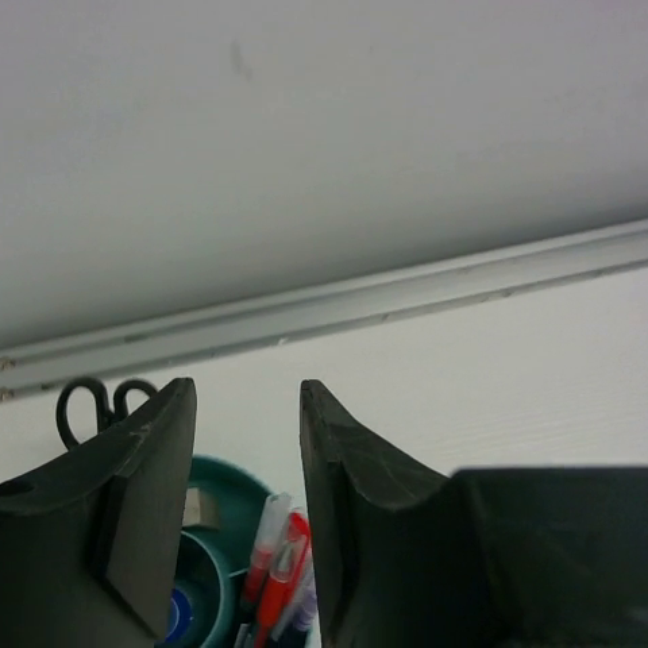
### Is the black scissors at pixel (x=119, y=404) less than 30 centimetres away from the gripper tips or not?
Yes.

